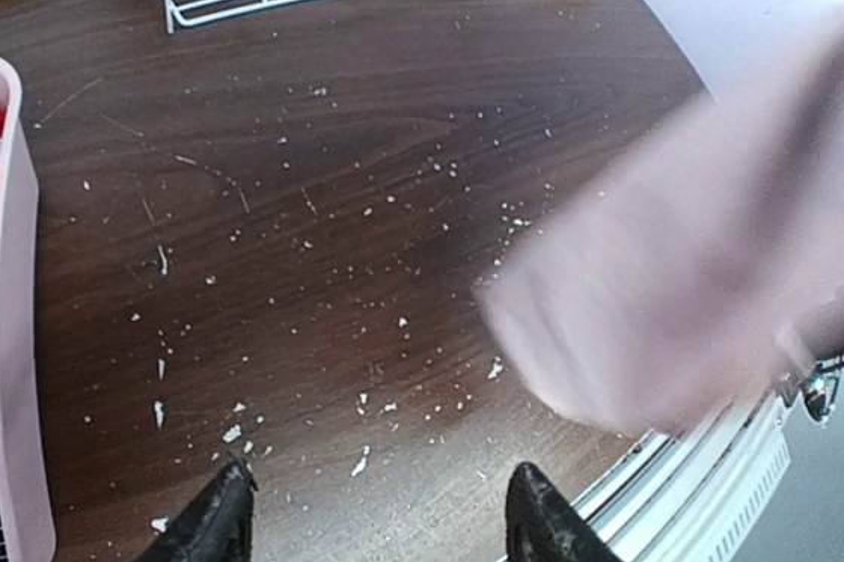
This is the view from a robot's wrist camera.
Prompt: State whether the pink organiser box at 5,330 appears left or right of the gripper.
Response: Left.

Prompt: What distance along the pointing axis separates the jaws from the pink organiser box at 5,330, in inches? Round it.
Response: 2 inches.

